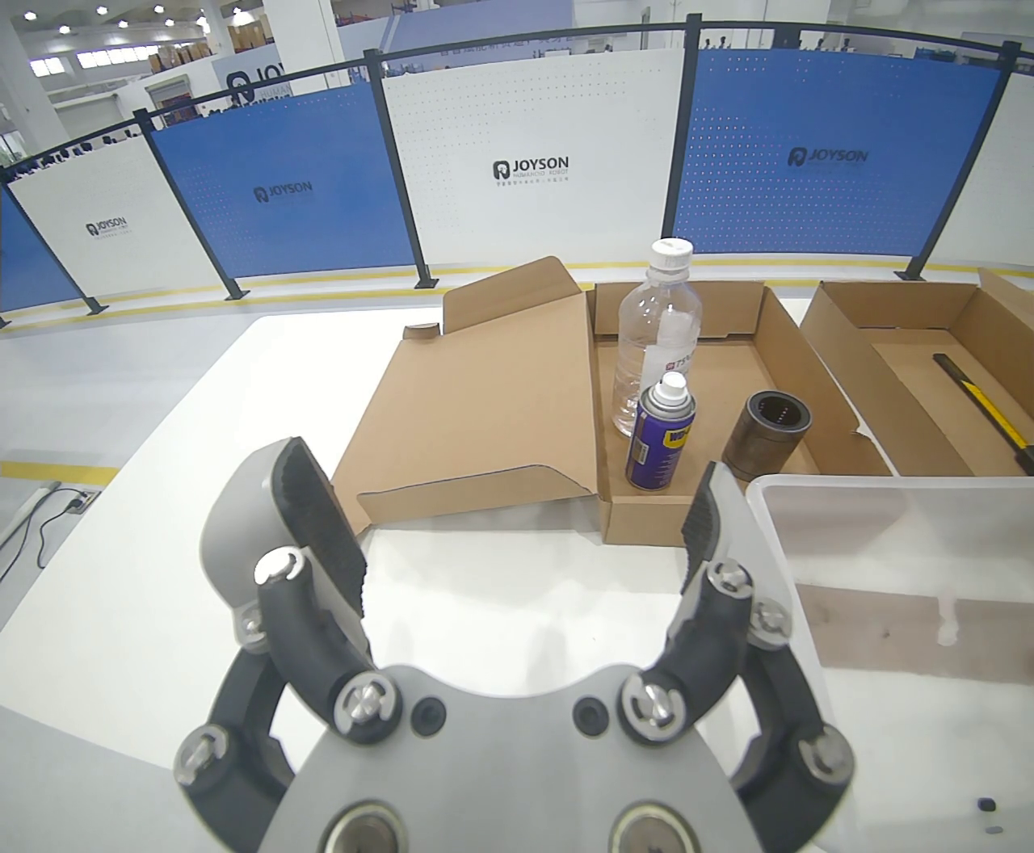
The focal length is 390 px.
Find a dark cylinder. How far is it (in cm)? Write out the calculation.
Pixel: (773, 422)
Edges: (738, 418), (791, 453)
Span in the image = √((791 − 738)² + (453 − 418)²) = 64 px
True span ≈ 4.9 cm
Distance = focal length × true span / span in the image = 390 × 4.9 / 64 = 29.9 cm
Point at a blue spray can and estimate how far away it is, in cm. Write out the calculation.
Pixel: (666, 413)
Edges: (634, 424), (686, 437)
Span in the image = √((686 − 634)² + (437 − 424)²) = 54 px
True span ≈ 4.1 cm
Distance = focal length × true span / span in the image = 390 × 4.1 / 54 = 29.6 cm
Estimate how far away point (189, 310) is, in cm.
270.6
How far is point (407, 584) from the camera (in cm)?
32.2
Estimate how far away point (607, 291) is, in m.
0.482
